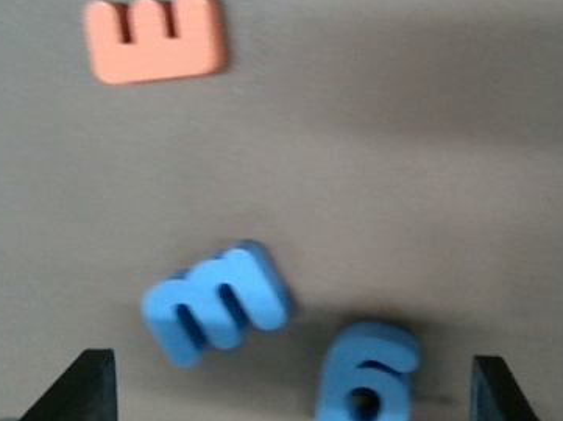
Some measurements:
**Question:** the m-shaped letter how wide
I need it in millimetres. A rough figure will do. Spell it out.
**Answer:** twenty-five millimetres

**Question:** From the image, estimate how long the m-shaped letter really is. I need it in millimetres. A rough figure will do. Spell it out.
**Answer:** thirty-eight millimetres

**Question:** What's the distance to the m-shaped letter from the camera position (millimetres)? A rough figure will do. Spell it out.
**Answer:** one hundred fifty-nine millimetres

